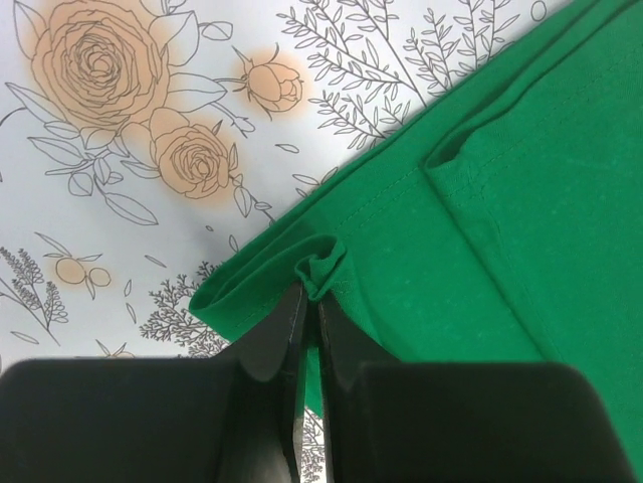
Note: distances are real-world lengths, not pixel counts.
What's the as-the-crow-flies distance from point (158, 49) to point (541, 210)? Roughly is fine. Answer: 16 centimeters.
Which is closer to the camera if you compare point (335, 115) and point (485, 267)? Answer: Point (335, 115).
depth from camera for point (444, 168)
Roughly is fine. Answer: 14 centimeters.
